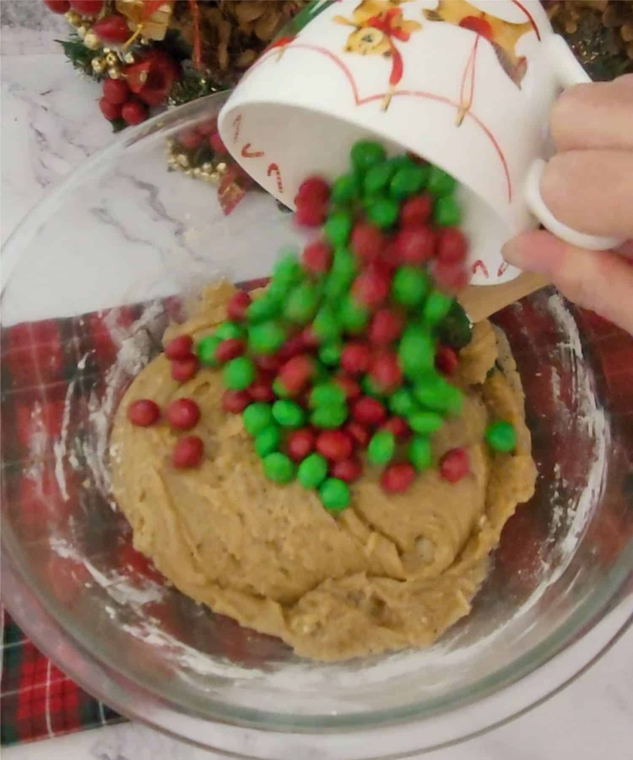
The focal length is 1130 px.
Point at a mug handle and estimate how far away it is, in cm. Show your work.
Location: (539, 165)
Endpoints: (557, 34), (564, 241)
Apparent size = sqrt((564 - 557)**2 + (241 - 34)**2) = 207 px
Real size ~ 6.6 cm
Distance = focal length * real size / apparent size = 1130 * 6.6 / 207 = 36.0 cm
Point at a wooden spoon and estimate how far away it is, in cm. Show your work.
Location: (499, 295)
Endpoints: (463, 307), (545, 278)
Apparent size = sqrt((545 - 463)**2 + (307 - 278)**2) = 87 px
Real size ~ 3.5 cm
Distance = focal length * real size / apparent size = 1130 * 3.5 / 87 = 45.5 cm
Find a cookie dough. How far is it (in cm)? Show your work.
Location: (312, 544)
Endpoints: (117, 498), (500, 529)
Apparent size = sqrt((500 - 117)**2 + (529 - 498)**2) = 384 px
Real size ~ 15.7 cm
Distance = focal length * real size / apparent size = 1130 * 15.7 / 384 = 46.2 cm
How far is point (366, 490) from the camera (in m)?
0.467
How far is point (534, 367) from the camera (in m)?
0.514
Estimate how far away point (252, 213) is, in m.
0.543
